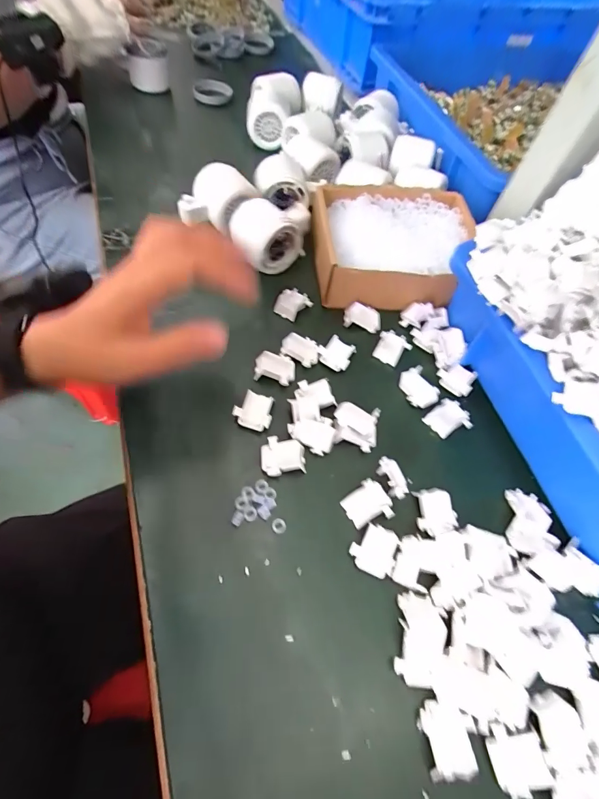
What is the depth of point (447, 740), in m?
0.216
